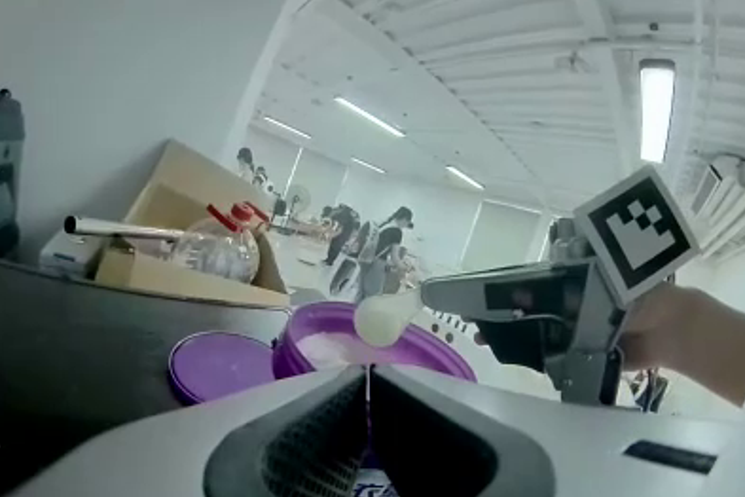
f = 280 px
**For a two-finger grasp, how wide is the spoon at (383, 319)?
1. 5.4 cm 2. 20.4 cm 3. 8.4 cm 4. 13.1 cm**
1.

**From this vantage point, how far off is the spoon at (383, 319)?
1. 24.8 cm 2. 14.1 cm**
1.

